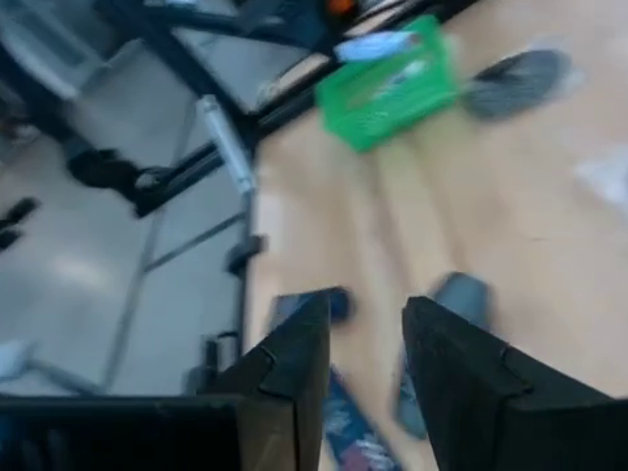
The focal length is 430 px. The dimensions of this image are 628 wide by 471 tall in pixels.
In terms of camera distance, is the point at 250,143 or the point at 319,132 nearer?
the point at 319,132

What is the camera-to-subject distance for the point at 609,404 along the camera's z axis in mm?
39

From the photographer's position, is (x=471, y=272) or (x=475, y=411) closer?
(x=475, y=411)

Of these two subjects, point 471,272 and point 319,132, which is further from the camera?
point 319,132

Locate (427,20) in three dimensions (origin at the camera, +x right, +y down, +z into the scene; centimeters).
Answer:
(12.8, -24.4, 47.5)

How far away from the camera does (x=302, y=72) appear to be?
0.707 metres

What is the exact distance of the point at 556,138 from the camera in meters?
0.353

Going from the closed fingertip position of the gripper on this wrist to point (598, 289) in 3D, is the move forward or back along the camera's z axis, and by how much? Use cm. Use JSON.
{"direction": "forward", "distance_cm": 15.9}

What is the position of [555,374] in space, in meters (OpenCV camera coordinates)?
(0.037, 0.021, 0.063)

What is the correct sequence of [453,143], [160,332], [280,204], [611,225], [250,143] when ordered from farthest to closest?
[160,332], [250,143], [280,204], [453,143], [611,225]

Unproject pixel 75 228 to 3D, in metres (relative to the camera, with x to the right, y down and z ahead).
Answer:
(-1.974, -0.059, 3.523)

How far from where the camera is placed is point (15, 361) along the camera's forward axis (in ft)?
3.180

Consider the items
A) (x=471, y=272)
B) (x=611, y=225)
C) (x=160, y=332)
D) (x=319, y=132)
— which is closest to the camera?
(x=611, y=225)

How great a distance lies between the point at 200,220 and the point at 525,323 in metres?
2.253

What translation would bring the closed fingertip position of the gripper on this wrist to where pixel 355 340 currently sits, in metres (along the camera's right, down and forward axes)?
(0.022, 0.070, 0.249)

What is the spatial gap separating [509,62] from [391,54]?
142 mm

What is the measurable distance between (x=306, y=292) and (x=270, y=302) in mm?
63

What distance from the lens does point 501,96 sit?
41.2 centimetres

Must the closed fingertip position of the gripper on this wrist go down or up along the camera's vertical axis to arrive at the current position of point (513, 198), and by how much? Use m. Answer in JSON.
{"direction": "up", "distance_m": 0.050}

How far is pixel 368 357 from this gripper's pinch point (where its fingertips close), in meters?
0.247

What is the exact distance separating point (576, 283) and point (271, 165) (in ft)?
1.442

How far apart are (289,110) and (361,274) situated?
35.0 centimetres

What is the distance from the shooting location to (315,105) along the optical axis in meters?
0.649

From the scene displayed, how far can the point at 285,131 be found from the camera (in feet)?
2.166

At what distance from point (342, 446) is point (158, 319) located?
191.1cm

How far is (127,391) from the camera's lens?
1.839 meters

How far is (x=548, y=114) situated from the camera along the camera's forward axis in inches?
14.68
